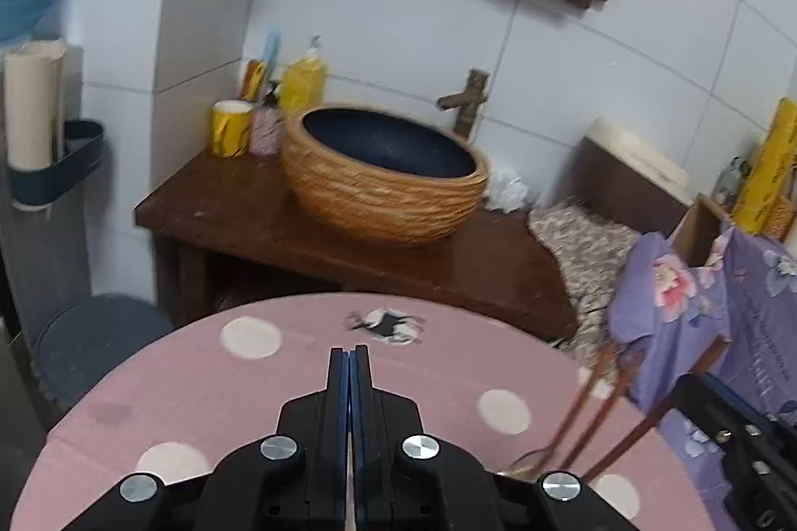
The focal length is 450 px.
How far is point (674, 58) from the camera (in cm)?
83.1
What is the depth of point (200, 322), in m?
0.527
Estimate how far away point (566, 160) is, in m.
1.026
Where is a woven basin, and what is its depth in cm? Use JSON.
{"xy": [378, 175], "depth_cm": 65.4}
